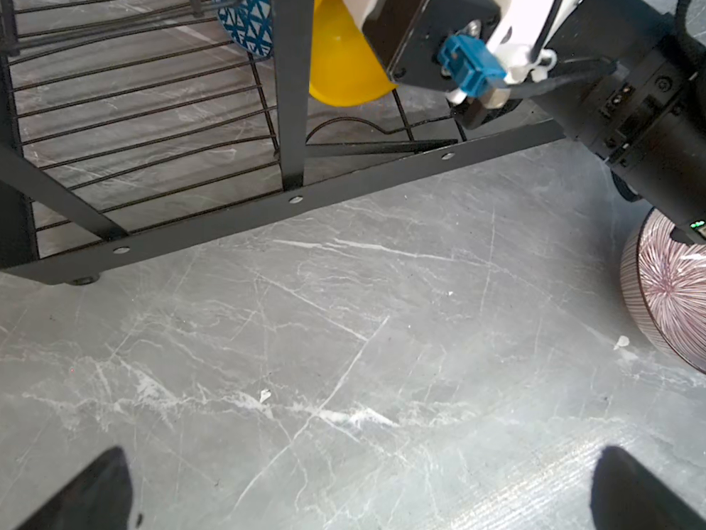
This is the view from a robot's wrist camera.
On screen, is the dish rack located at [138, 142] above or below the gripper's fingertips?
above
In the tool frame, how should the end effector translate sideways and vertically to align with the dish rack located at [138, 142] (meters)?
left 0.155 meters / down 0.022 meters
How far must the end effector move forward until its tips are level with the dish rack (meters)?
approximately 0.241 meters
